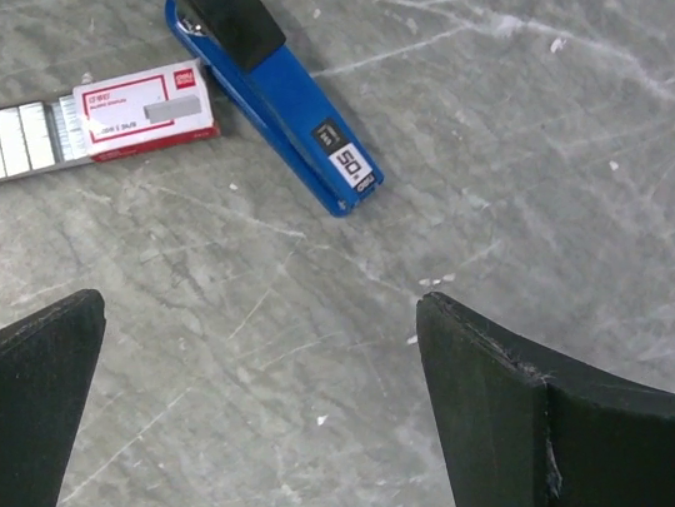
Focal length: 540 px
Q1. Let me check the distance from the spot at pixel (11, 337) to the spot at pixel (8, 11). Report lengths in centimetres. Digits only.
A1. 25.1

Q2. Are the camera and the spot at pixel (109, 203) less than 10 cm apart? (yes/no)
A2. No.

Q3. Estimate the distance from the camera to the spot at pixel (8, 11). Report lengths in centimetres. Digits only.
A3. 26.9

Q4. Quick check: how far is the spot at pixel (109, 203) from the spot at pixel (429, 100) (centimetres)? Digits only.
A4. 18.5

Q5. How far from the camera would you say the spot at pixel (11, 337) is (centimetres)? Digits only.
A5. 9.9

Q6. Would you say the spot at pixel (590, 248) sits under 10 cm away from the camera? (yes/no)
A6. No.

